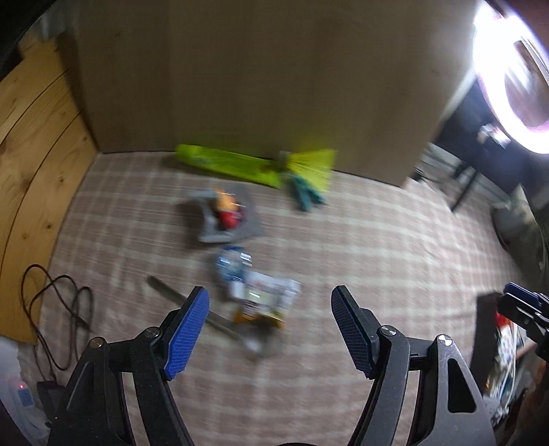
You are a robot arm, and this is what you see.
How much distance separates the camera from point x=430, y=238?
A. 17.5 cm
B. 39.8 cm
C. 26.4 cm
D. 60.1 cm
C

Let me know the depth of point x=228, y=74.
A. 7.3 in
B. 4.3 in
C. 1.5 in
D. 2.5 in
A

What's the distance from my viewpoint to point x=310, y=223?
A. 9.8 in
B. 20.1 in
A

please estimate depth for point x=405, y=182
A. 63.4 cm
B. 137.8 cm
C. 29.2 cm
C

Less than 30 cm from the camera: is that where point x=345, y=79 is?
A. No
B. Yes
B

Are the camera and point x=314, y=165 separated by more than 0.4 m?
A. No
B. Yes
A

